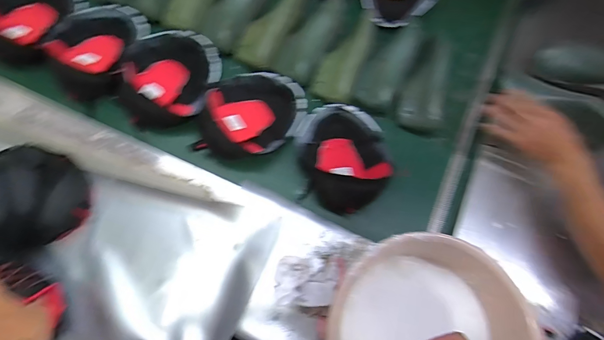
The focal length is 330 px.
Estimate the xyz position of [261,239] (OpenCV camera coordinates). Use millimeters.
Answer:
(-76, 129, 614)

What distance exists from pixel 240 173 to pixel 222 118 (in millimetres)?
121

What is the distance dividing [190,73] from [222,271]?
17.72 inches

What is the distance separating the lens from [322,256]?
62.1cm

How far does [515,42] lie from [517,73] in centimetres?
12.2

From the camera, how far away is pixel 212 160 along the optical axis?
2.357ft

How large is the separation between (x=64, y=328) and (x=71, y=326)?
0.45 inches

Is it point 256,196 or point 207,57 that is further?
point 207,57

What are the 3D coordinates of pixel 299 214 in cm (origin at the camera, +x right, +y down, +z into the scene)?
(-0.5, 8.9, 66.4)

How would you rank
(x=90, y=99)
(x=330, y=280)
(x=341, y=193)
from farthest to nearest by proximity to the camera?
(x=90, y=99) → (x=341, y=193) → (x=330, y=280)

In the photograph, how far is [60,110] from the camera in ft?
2.326

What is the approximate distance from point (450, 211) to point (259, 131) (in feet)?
1.432

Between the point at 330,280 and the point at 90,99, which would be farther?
the point at 90,99

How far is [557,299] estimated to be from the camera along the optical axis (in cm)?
63.0

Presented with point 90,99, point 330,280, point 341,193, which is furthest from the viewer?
point 90,99

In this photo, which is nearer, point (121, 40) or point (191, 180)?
point (191, 180)

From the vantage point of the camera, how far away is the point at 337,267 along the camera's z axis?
23.82 inches

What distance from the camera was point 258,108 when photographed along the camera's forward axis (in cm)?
72.5

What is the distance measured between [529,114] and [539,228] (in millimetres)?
271

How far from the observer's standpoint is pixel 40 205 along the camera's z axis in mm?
565

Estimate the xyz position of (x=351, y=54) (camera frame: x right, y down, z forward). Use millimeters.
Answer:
(109, -253, 722)

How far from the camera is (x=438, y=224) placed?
68.1 cm

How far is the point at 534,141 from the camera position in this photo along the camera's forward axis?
1.839ft
